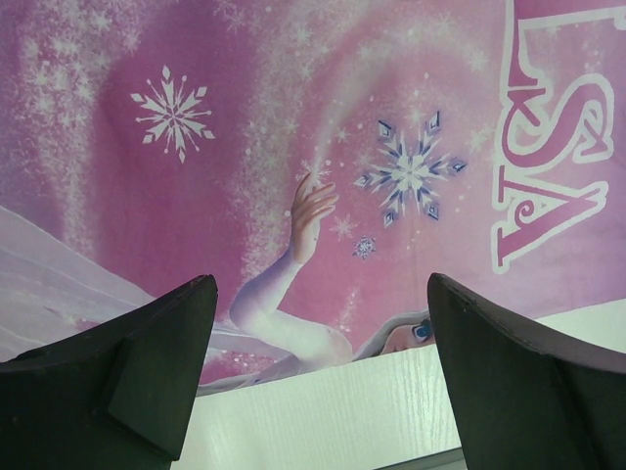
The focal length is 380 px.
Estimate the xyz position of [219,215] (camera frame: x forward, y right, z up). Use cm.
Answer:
(20.9, -5.4, 1.1)

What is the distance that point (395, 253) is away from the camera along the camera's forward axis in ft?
0.781

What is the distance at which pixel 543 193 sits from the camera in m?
0.241

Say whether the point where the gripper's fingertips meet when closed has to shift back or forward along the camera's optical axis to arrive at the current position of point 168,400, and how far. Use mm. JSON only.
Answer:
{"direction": "back", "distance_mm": 45}

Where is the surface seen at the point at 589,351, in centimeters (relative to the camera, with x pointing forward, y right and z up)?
(7.5, 5.4, -2.3)

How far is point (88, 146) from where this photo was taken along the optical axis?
0.187 metres

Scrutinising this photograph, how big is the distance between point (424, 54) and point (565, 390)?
178 mm

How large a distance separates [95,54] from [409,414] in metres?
0.306

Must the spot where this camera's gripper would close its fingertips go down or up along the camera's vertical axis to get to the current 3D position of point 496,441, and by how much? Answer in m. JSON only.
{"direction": "down", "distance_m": 0.029}

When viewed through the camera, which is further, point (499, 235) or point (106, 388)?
point (499, 235)

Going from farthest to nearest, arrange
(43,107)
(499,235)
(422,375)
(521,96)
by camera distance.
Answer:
(422,375), (499,235), (521,96), (43,107)

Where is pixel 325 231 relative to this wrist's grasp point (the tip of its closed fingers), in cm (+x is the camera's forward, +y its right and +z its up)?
(7.5, 0.3, 2.2)

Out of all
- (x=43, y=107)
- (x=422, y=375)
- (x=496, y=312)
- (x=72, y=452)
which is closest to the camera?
(x=72, y=452)

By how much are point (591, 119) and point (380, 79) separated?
5.32 inches

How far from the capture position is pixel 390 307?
251 millimetres

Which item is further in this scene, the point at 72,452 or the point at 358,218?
the point at 358,218

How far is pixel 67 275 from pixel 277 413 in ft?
0.537

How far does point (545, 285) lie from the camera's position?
0.266m

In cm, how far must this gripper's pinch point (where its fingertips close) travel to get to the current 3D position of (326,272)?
8.5

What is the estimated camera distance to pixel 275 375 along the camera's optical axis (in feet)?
0.835

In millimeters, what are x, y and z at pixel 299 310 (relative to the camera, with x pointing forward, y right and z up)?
(240, -11, -47)

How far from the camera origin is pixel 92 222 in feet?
0.662

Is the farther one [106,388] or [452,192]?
[452,192]

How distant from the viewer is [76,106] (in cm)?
18.1

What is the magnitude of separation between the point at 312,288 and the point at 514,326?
154mm

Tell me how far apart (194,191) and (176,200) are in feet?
0.036

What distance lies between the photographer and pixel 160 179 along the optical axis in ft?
0.652
